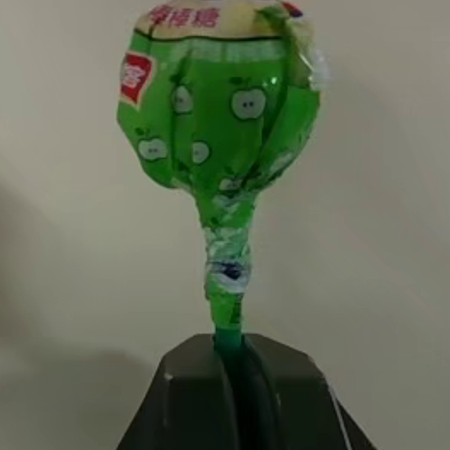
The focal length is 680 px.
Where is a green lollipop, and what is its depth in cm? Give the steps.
Pixel: (218, 91)
Edges: (117, 117), (280, 176)
Size in pixels = sqrt((280 - 117)^2 + (176 - 117)^2) = 173 px
Physical size: about 2.3 cm
Distance from the camera = focal length * physical size / size in pixels = 680 * 2.3 / 173 = 9.0 cm
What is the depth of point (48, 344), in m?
0.106
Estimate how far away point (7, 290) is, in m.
0.108
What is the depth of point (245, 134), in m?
0.086
